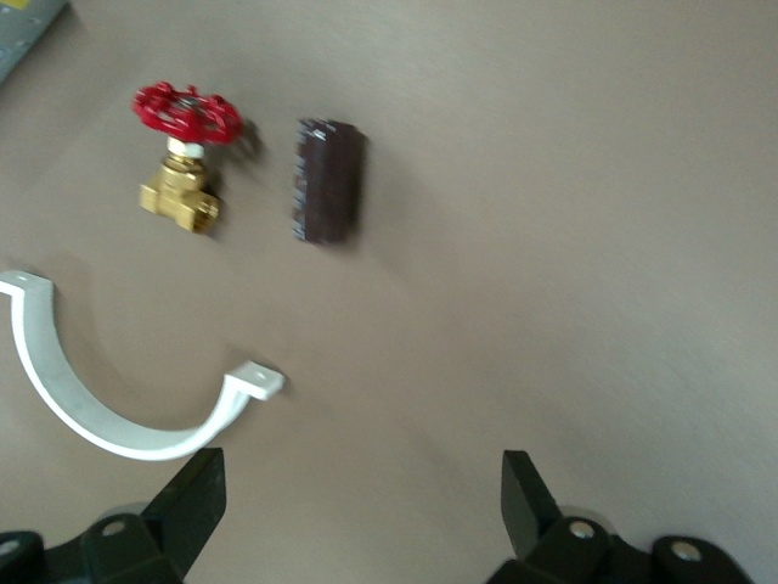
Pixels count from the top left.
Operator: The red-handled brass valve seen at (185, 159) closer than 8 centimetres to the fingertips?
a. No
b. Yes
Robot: a.
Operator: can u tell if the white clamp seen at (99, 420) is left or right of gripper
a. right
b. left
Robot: b.
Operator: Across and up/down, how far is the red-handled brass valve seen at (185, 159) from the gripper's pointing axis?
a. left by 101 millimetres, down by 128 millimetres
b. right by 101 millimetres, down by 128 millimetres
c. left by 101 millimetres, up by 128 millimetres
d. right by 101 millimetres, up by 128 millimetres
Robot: c.
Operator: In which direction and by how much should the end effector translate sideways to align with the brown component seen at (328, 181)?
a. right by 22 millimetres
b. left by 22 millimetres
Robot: b.
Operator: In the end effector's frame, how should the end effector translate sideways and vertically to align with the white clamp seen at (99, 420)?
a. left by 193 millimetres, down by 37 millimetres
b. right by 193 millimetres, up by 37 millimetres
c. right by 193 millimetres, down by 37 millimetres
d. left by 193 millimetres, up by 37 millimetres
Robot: a.
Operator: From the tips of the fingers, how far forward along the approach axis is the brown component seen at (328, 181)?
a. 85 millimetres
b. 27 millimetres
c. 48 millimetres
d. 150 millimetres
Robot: a.
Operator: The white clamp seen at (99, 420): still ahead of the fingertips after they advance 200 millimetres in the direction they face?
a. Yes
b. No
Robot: b.
